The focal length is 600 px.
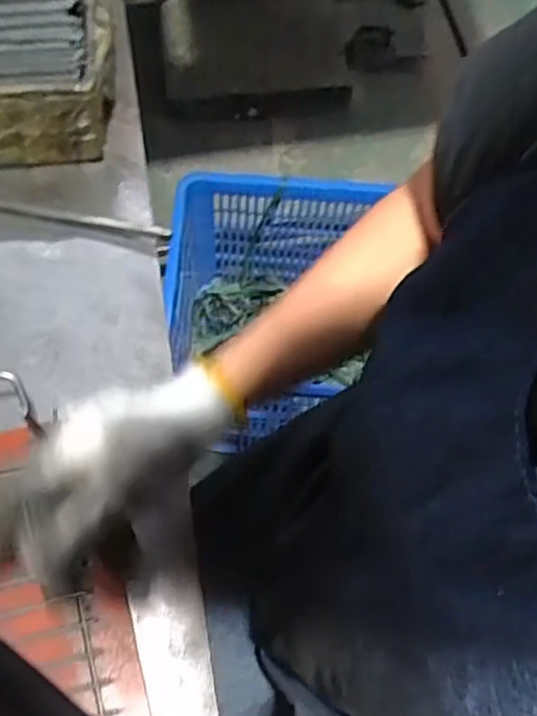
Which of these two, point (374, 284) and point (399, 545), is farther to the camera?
point (374, 284)

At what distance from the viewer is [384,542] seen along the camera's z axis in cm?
28.4

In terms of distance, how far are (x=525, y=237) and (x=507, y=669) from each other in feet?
0.513

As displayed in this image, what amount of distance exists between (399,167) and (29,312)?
121.5 centimetres

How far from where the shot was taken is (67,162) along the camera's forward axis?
56.6 centimetres

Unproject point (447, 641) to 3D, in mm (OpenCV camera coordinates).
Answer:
(76, 119, 235)

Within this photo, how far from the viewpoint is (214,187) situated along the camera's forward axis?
112.5 cm

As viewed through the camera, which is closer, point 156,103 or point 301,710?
point 301,710

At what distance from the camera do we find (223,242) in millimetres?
1246

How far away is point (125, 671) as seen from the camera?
358 mm

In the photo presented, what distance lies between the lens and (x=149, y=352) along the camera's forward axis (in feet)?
1.608

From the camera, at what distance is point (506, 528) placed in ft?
0.722

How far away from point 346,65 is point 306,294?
1422mm

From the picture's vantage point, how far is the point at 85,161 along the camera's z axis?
0.569 metres

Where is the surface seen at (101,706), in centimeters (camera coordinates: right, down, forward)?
(-10.8, 22.4, 34.6)

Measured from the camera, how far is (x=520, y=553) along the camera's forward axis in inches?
8.41

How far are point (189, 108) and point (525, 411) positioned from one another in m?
1.444

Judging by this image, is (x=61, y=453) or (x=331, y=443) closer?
(x=61, y=453)

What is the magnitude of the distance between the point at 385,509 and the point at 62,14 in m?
0.530

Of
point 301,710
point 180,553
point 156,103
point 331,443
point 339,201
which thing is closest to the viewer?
point 331,443

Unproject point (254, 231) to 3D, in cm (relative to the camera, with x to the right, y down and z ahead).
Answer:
(-2.9, -22.8, 123.4)

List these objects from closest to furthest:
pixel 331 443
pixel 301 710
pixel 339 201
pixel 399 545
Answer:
pixel 399 545 → pixel 331 443 → pixel 301 710 → pixel 339 201

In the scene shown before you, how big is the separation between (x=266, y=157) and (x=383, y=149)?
27.6cm
